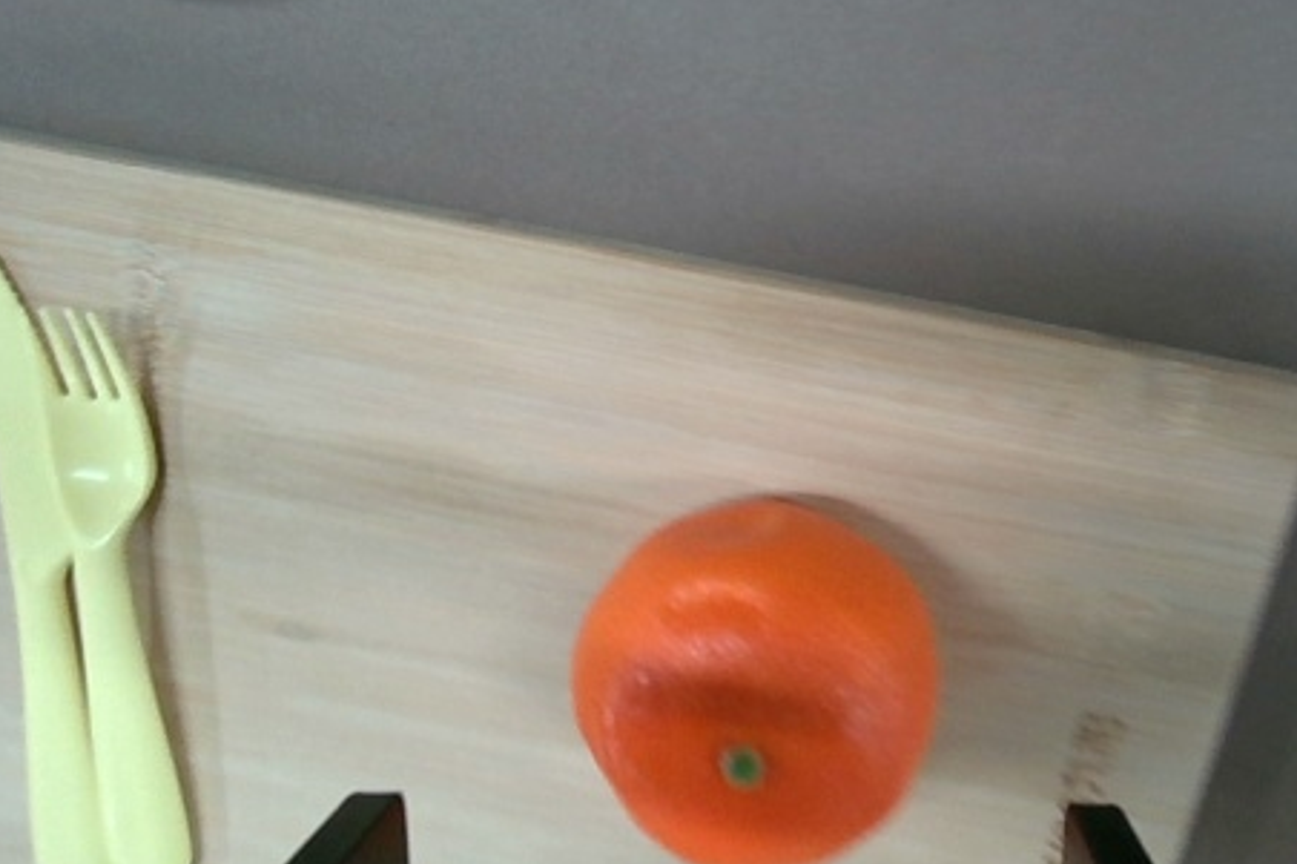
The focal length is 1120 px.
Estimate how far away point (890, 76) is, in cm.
23.5
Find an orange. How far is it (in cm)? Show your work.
Pixel: (756, 653)
Edge pixels: (665, 526), (857, 838)
Size in the image = √((857 − 665)² + (838 − 526)²) = 366 px
Real size ≈ 7.2 cm
Distance = focal length × real size ÷ size in the image = 1120 × 7.2 ÷ 366 = 22.0 cm
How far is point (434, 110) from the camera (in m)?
0.247
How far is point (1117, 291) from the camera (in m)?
0.243
